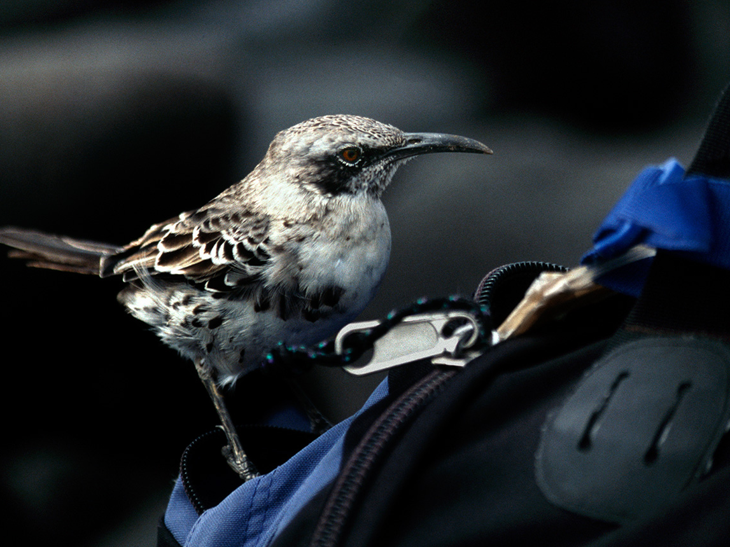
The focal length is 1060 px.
Question: What is the true length of the metal zipper slider, not its size in pixels, in mm?
Answer: Around 39 millimetres

Question: Next, the distance between the metal zipper slider located at (414,342) and the bird located at (258,253). [mm]
Answer: Around 87 millimetres

